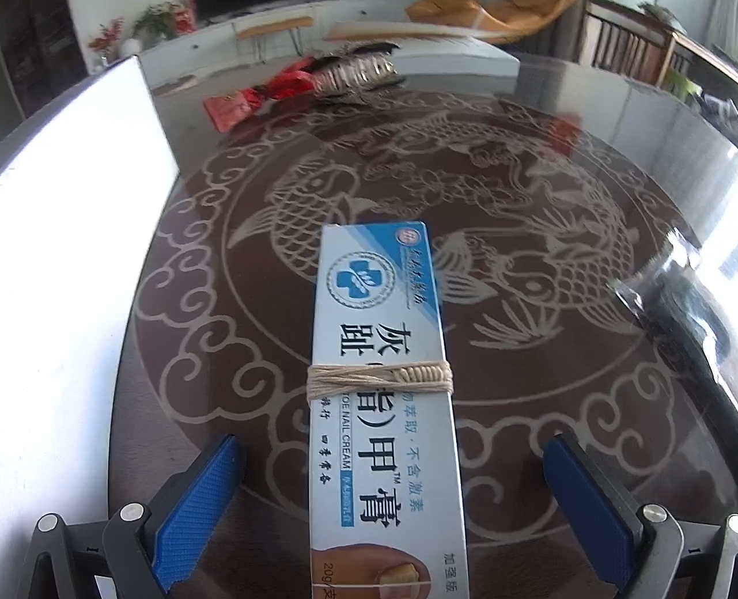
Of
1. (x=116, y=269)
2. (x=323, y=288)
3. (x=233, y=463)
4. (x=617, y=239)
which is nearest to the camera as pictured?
(x=233, y=463)

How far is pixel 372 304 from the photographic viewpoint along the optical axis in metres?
0.118

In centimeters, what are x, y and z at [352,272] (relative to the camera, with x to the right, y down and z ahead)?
(-0.6, -1.0, 12.6)

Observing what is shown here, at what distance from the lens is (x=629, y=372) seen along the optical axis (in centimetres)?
12.1

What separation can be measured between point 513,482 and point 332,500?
0.205 ft

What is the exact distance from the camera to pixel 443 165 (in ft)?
0.682

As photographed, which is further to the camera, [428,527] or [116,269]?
[116,269]

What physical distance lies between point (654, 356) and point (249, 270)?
0.641ft

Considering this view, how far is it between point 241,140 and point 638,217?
0.951ft

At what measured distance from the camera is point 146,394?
5.02 inches

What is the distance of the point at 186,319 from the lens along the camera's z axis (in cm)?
14.9

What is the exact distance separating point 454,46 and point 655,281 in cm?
34.3

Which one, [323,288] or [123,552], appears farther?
[323,288]

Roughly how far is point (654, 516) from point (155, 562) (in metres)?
0.117

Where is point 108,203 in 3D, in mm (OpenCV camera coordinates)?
(-130, -51, 139)

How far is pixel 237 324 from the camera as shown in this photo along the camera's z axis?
0.476ft

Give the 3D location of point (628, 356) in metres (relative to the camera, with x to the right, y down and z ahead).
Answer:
(0.115, 0.022, 0.126)

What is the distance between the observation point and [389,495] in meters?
0.082

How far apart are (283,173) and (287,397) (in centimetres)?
14.5

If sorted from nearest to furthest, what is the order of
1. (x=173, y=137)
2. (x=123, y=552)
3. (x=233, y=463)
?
1. (x=123, y=552)
2. (x=233, y=463)
3. (x=173, y=137)

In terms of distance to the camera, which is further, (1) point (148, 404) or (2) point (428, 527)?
(1) point (148, 404)

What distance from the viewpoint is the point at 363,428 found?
94 millimetres

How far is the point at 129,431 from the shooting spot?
4.63 inches
